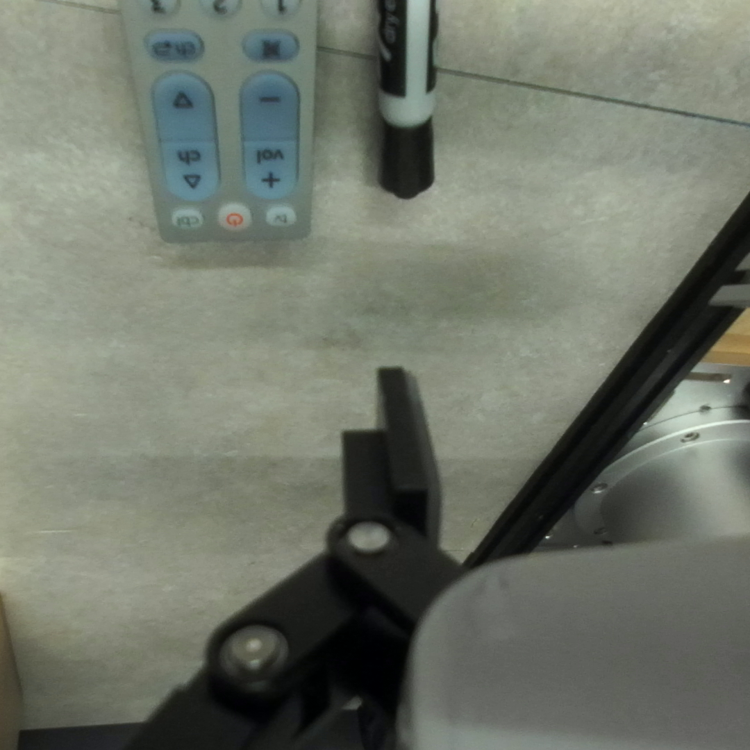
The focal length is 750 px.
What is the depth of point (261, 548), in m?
0.437
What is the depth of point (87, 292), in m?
0.270
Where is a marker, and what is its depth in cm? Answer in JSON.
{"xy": [407, 157], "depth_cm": 22.5}
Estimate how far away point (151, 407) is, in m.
0.326
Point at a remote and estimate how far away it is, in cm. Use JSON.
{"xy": [221, 53], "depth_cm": 18.6}
